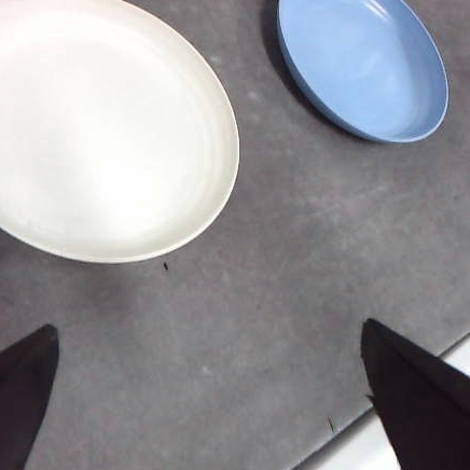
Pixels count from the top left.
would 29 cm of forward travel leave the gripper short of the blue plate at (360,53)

yes

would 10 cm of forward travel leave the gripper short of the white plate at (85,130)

yes

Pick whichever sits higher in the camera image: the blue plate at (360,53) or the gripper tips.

the blue plate at (360,53)

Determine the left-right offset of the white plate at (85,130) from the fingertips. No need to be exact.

left by 9 cm

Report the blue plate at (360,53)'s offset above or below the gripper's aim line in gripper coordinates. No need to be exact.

up by 5 cm

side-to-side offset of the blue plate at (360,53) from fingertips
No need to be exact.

right by 15 cm

